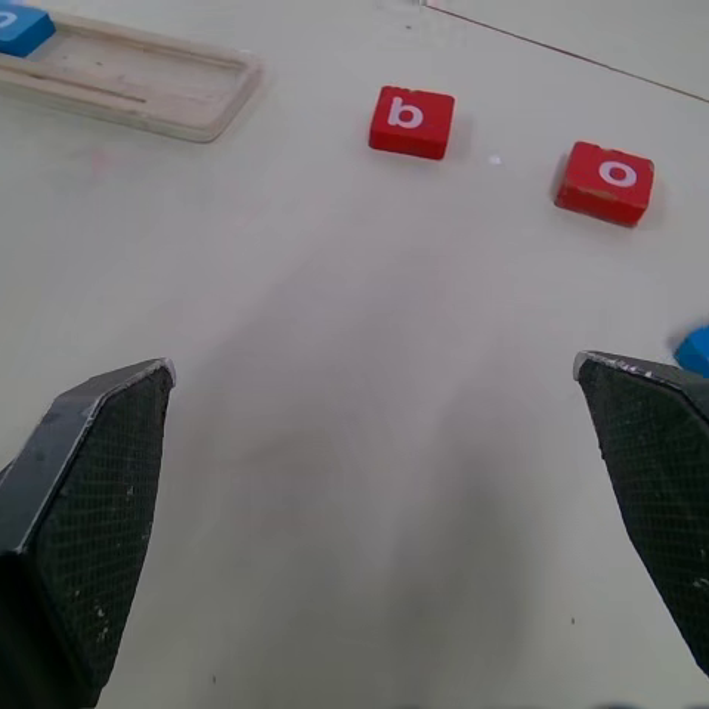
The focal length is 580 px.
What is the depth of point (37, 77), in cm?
23.3
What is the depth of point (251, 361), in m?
0.160
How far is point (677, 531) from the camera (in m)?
0.073
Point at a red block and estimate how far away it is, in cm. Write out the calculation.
Location: (609, 183)
Opposite edges: (565, 171), (649, 196)
Span in the image = sqrt((649 - 565)^2 + (196 - 171)^2) = 88 px
Actual span: about 2.9 cm
Distance = focal length * actual span / span in the image = 580 * 2.9 / 88 = 19.1 cm
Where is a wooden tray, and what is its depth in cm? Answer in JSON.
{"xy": [99, 70], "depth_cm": 24.0}
